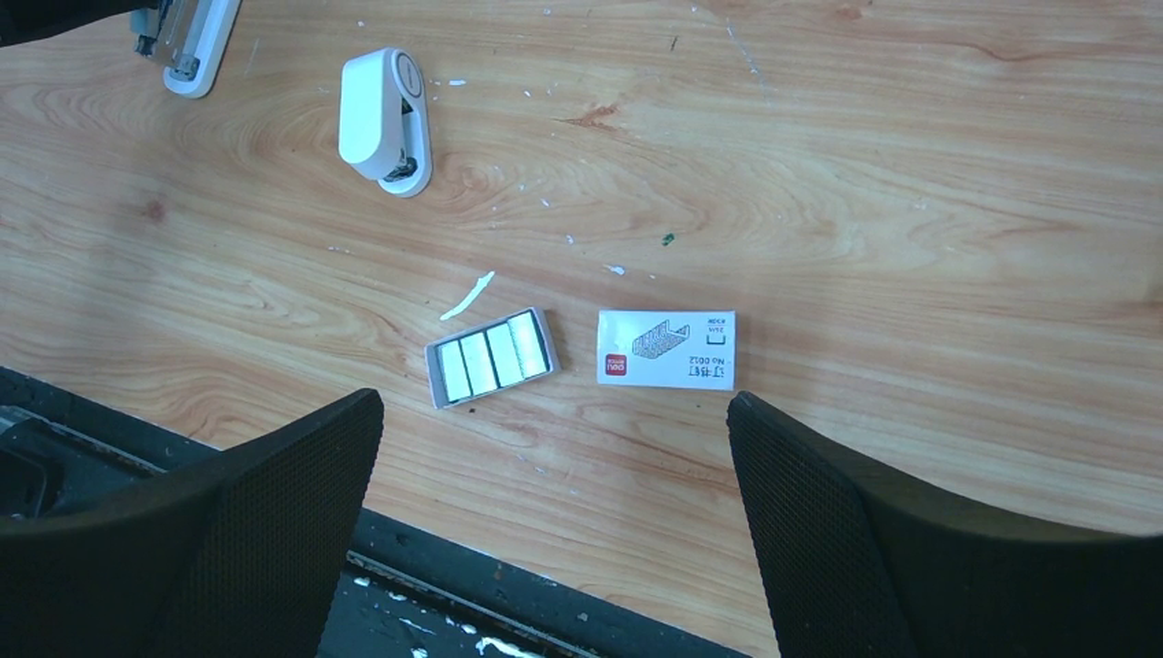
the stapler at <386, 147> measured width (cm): 4.1
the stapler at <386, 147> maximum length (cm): 6.2
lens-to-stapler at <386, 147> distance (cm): 25.4
